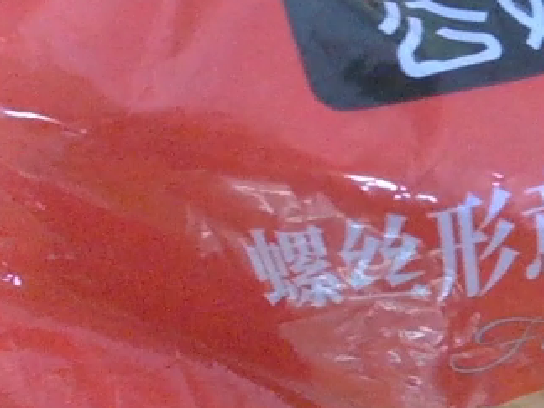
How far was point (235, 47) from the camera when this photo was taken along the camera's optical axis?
8.6 cm

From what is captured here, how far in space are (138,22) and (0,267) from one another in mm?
37

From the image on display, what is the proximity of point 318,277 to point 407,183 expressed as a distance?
0.016m

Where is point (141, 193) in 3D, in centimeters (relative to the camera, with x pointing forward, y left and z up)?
(8.4, 1.6, 0.1)

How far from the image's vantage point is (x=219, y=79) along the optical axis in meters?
0.085

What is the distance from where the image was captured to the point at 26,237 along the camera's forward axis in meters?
0.090

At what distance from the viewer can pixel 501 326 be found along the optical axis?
0.079 meters

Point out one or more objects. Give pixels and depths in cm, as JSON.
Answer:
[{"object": "wide red bag", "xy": [318, 192], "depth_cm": 7.8}]

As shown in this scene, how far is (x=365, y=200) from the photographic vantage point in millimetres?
77

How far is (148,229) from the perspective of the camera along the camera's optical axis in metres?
0.084

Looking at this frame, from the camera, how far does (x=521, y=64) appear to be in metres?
0.081

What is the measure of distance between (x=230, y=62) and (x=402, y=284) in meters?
0.035

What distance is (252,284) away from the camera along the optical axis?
3.20 inches

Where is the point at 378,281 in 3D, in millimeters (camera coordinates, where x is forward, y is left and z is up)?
(79, -13, -9)
